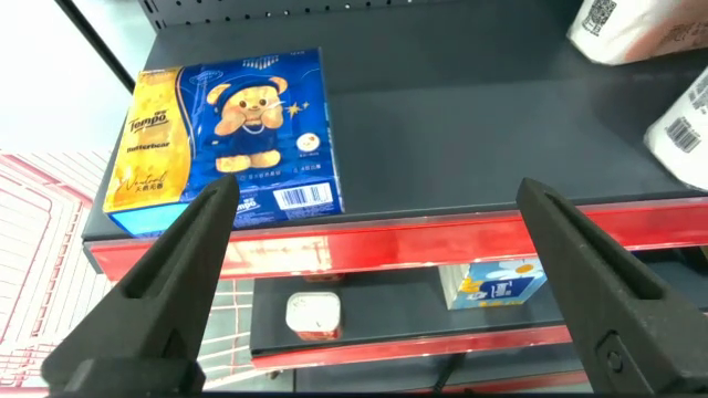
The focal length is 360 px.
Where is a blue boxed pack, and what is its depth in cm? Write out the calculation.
Position in the image: (227, 117)
Edge pixels: (117, 159), (328, 131)
Size in the image = √((328 - 117)² + (159 - 131)²) = 213 px
True size ≈ 15.8 cm
Depth = focal length × true size / size in the image = 360 × 15.8 / 213 = 26.7 cm
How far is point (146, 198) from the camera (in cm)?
24.8
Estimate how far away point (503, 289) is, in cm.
58.9
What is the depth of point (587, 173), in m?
0.30
